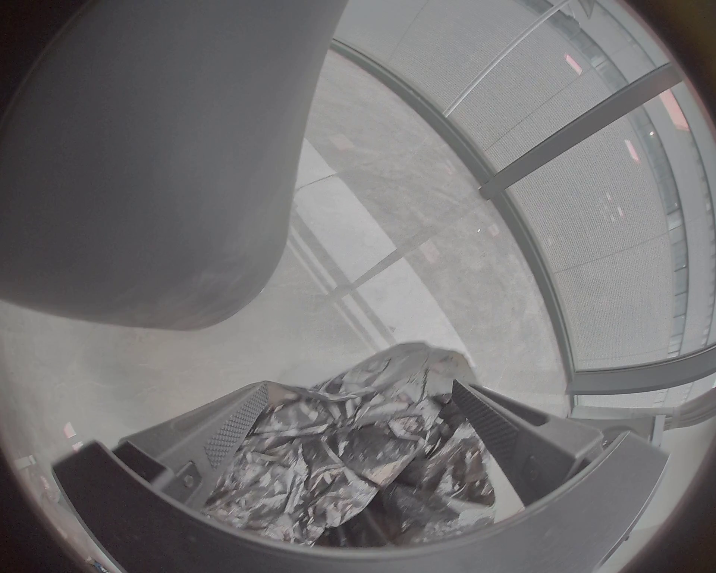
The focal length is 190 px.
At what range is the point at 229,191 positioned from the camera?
2.98 inches

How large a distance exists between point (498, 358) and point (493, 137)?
94.0cm

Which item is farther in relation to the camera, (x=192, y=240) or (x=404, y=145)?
(x=404, y=145)

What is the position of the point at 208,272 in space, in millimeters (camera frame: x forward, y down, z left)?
(110, -10, 102)

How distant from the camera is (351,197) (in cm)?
45.3

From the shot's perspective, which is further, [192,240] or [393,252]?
[393,252]

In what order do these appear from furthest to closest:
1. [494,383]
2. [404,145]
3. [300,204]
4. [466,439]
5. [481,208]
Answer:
1. [481,208]
2. [404,145]
3. [494,383]
4. [300,204]
5. [466,439]

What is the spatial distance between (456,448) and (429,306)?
374mm

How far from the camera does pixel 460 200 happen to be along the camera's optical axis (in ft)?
2.116

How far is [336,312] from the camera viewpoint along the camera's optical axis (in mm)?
373

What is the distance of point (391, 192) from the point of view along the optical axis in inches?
20.08

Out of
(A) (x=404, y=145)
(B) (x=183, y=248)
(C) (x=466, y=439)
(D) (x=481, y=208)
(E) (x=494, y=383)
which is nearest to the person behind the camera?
(B) (x=183, y=248)

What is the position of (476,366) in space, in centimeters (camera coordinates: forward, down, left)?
(49.0, 23.4, -34.9)

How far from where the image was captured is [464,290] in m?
0.531

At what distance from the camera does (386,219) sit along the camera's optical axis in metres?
0.479

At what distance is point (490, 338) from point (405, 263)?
0.390 m

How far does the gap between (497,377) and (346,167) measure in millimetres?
801

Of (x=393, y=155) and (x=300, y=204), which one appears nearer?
(x=300, y=204)

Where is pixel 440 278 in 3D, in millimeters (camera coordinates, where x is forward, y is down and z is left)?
(503, -24, -223)

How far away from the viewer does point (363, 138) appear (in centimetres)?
52.9

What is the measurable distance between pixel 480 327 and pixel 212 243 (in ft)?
2.137

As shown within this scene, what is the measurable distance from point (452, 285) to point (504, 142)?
762 millimetres

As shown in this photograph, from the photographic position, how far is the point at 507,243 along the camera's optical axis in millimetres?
728
